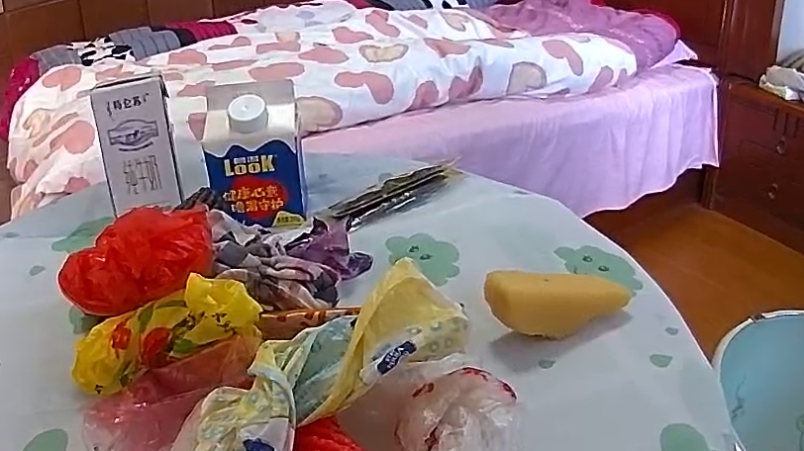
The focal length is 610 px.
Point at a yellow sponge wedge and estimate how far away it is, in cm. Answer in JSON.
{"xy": [553, 301], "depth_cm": 30.1}
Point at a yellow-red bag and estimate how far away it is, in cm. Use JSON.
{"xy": [152, 345], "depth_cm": 28.2}
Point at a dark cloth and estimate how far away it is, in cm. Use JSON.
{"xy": [281, 251], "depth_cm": 36.5}
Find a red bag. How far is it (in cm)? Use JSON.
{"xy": [128, 261], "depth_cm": 28.1}
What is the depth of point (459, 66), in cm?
125.3
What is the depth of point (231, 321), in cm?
27.0
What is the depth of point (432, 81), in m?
1.23
